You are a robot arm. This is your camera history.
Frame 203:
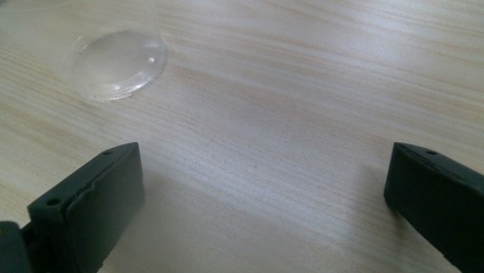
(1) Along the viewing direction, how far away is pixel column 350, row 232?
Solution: 0.10 m
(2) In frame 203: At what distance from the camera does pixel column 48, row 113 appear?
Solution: 0.12 m
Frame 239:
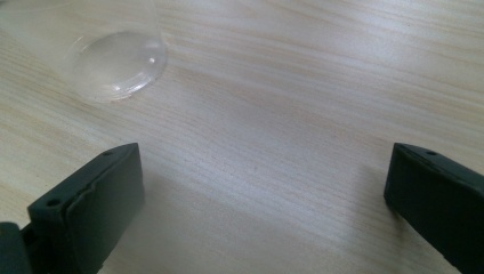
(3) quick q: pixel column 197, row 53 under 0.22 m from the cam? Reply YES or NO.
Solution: YES
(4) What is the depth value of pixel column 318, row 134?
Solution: 0.12 m
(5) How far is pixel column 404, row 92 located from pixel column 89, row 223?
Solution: 0.14 m
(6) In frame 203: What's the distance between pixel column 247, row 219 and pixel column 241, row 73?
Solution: 0.07 m
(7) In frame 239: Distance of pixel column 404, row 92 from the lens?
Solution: 0.13 m
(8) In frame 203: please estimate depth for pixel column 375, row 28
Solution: 0.15 m
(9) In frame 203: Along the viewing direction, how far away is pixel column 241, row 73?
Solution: 0.13 m
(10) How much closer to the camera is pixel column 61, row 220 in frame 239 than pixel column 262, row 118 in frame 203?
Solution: 0.07 m
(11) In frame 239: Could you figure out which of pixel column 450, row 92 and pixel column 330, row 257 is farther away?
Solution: Pixel column 450, row 92
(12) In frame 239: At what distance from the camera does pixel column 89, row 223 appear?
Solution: 0.06 m
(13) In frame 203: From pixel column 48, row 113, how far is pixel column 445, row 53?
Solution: 0.21 m
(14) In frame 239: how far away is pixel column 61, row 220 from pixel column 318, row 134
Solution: 0.10 m
